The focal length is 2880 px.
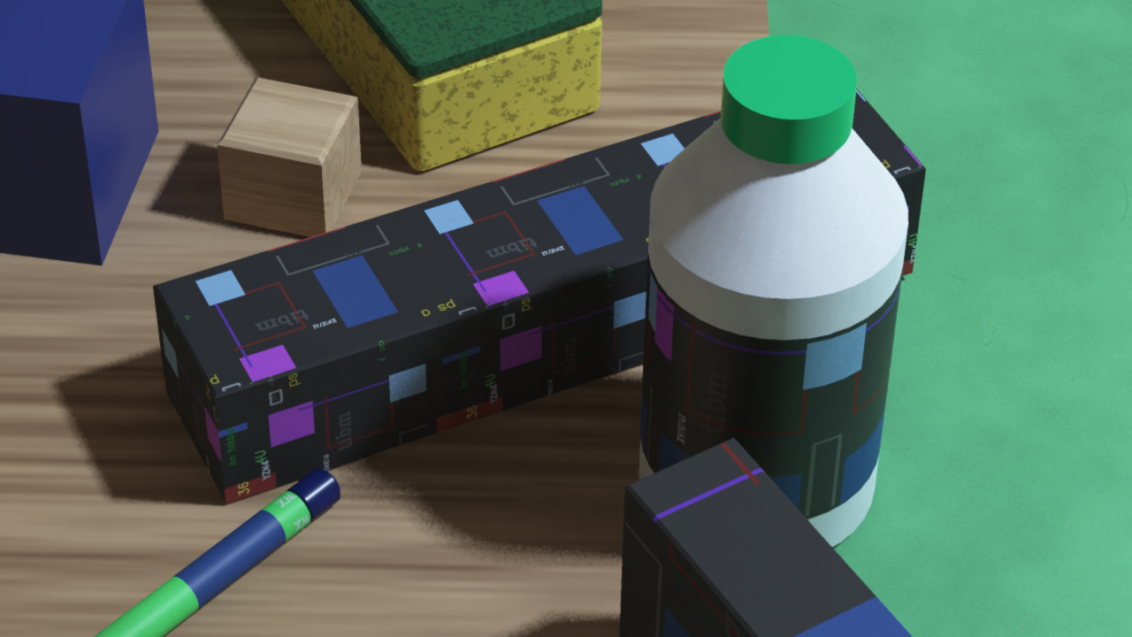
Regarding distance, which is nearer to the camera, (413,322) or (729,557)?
(729,557)

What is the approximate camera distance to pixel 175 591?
0.69m

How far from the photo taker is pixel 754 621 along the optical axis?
0.62 m

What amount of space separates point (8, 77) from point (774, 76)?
224 mm

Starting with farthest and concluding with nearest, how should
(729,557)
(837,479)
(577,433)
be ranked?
(577,433)
(837,479)
(729,557)

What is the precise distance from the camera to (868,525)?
72.8cm

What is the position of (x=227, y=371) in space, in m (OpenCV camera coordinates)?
(-0.083, 0.013, 0.707)

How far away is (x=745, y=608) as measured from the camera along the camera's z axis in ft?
2.04

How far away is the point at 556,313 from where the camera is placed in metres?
0.74

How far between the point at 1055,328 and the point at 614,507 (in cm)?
13.9

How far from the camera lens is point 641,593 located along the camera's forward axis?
662 millimetres

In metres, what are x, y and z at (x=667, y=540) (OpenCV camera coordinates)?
(0.022, 0.049, 0.638)

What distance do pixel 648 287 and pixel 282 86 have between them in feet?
0.53

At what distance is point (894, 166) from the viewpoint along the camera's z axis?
0.76 m

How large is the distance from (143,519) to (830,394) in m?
0.18

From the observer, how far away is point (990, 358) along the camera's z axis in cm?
77.2

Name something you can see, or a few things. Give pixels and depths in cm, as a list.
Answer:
- bottle (776, 285): 65.2 cm
- block (289, 157): 78.0 cm

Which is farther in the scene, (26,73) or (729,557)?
(26,73)
